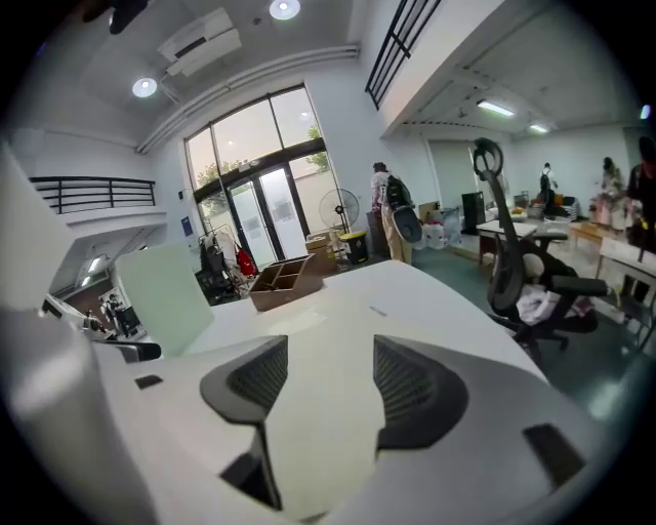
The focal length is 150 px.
What distance separates the surface at 403,301 from the camera? Give it in m.
=> ~0.31 m
What's the distance between the surface at 231,277 and the surface at 352,212? Give it in m.
=> ~2.84 m
What depth would a depth sensor at the camera report for the surface at 451,245? Give it in m.
=> ~2.68 m
Estimate the distance between the camera and the surface at 352,212. Give it in m.
=> ~2.98 m
